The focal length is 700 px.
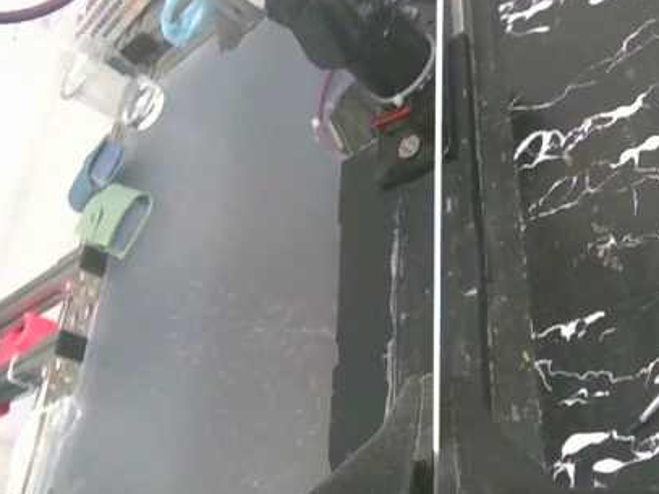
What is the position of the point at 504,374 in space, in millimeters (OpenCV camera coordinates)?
(99, 72, 384)

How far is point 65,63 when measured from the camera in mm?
990

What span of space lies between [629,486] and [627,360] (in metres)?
0.063

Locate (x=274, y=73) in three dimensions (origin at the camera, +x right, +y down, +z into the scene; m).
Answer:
(-0.052, -0.179, 0.765)

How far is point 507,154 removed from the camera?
45.9 cm

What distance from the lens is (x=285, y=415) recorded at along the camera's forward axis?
50.5cm

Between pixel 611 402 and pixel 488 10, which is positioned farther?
pixel 488 10

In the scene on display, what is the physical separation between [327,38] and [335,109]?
153 mm

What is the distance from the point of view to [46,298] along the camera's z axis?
2.962ft

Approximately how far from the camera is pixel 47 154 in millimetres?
2446

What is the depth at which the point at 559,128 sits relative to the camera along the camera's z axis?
0.436 metres

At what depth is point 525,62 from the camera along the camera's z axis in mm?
489

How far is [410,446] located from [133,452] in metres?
0.586

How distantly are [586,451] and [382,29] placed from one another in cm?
32.7

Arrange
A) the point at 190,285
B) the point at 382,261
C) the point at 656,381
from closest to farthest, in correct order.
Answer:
the point at 656,381, the point at 382,261, the point at 190,285

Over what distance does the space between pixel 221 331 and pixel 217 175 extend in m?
0.199

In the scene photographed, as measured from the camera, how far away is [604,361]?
33.9cm

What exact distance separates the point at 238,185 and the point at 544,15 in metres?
0.340

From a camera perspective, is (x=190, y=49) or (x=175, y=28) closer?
(x=175, y=28)

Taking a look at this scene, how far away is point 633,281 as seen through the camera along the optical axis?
347 mm

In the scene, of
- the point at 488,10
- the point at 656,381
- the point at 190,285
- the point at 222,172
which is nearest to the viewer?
the point at 656,381

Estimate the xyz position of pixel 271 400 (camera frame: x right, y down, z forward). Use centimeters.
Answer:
(-4.1, 11.3, 52.3)

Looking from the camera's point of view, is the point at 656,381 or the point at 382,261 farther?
the point at 382,261
